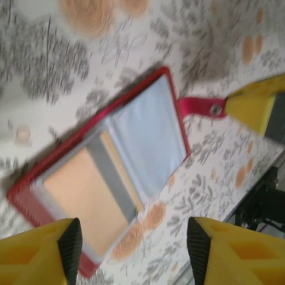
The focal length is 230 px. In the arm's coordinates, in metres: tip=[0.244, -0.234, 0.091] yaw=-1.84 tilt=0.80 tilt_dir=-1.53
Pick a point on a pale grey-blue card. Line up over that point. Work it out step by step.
Pale grey-blue card: pixel (149, 133)
Spot straight below the gripper: (52, 180)
Offset right in the picture: about 0.087 m
Offset up in the picture: about 0.017 m
Picture right, in the arm's axes = (cos(yaw), sin(yaw)) = (cos(-1.84), sin(-1.84)) = (-0.266, -0.964)
Picture up, in the arm's axes = (-sin(yaw), cos(yaw)) = (0.964, -0.266)
Move = offset right * picture right + offset up * picture up = 0.087 * (-0.266, -0.964) + 0.017 * (0.964, -0.266) = (-0.007, -0.088) m
New position = tip + move = (0.244, -0.234) + (-0.007, -0.088) = (0.237, -0.322) m
Length of the move = sqrt((-0.007)^2 + (-0.088)^2) = 0.088 m
Lined up before the move (within 0.02 m)? 0.088 >= 0.02, so no
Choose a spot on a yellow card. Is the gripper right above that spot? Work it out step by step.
Yellow card: pixel (83, 190)
Spot straight below the gripper: (52, 180)
Offset right in the picture: about 0.021 m
Offset up in the picture: about -0.014 m
Picture right, in the arm's axes = (cos(yaw), sin(yaw)) = (cos(-1.84), sin(-1.84)) = (-0.266, -0.964)
Picture up, in the arm's axes = (-sin(yaw), cos(yaw)) = (0.964, -0.266)
Move = offset right * picture right + offset up * picture up = 0.021 * (-0.266, -0.964) + (-0.014) * (0.964, -0.266) = (-0.019, -0.017) m
New position = tip + move = (0.244, -0.234) + (-0.019, -0.017) = (0.225, -0.251) m
Length of the move = sqrt((-0.019)^2 + (-0.017)^2) = 0.025 m
Lined up (within 0.02 m)? 0.025 >= 0.02, so no
